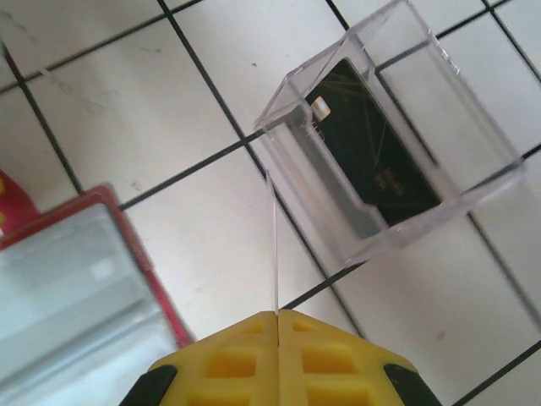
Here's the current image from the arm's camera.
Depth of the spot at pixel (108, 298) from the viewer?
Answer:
It's roughly 18 centimetres from the lens.
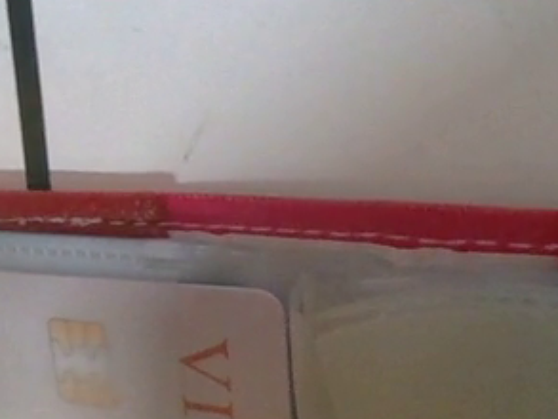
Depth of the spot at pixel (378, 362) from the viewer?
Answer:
It's roughly 8 centimetres from the lens.
